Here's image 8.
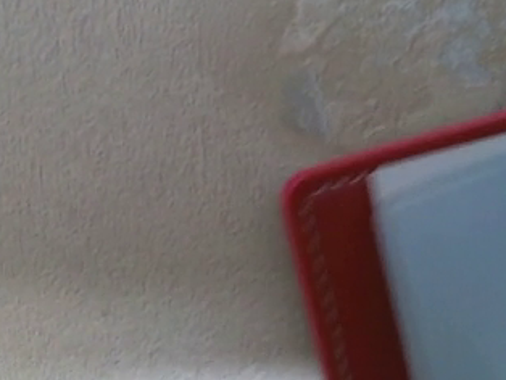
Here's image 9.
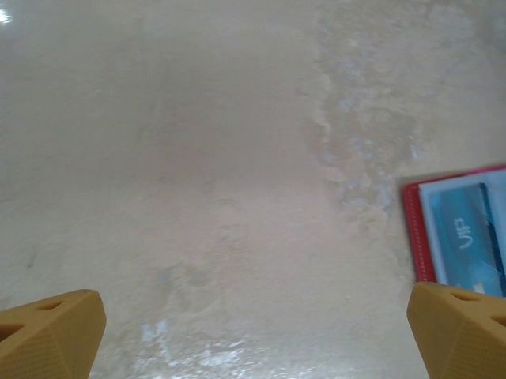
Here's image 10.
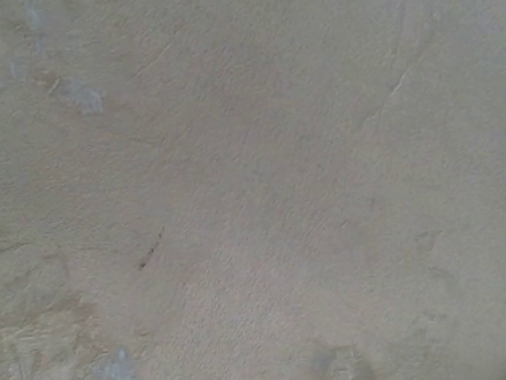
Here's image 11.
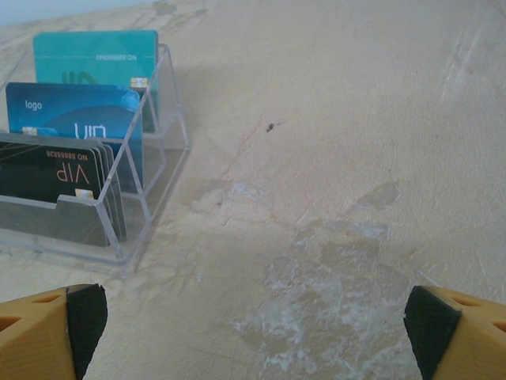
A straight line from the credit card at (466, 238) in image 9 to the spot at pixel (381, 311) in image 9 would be 8.2 cm long.
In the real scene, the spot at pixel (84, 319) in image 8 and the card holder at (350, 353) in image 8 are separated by 4.5 cm, point to point.
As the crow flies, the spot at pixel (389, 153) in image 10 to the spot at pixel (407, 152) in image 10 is 0.8 cm.
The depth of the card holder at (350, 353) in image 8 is 10.7 cm.
